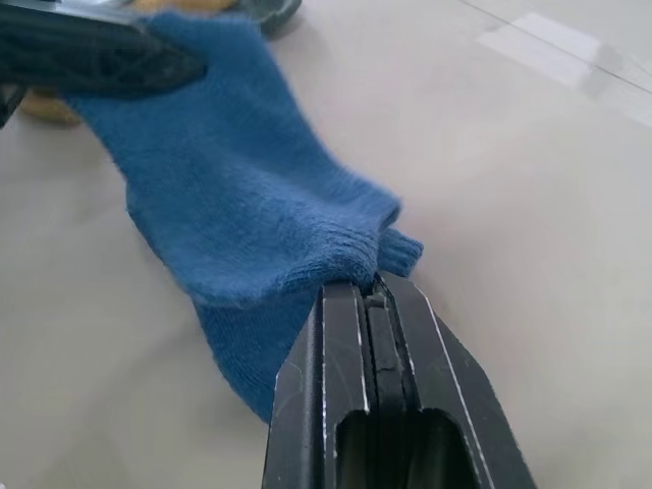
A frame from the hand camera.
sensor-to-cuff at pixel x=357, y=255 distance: 3.7 inches.
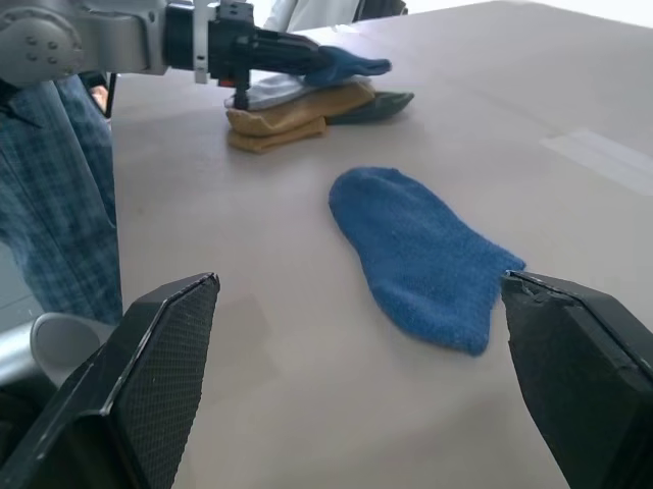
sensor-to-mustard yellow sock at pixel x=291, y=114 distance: 14.7 inches.
